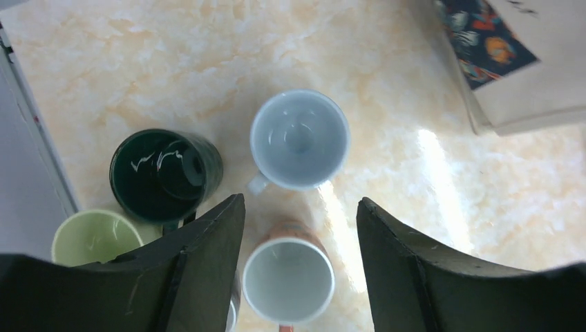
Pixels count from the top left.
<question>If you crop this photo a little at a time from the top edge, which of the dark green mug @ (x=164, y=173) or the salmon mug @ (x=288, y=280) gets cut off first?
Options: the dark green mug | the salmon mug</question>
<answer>the dark green mug</answer>
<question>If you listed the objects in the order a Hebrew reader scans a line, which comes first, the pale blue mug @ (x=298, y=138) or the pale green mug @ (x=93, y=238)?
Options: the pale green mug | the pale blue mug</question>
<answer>the pale blue mug</answer>
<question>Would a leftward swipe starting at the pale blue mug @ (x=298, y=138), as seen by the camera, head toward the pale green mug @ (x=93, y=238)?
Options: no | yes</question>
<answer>yes</answer>
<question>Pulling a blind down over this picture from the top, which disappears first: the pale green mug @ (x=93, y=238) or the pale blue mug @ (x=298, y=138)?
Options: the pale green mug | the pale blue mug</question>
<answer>the pale blue mug</answer>
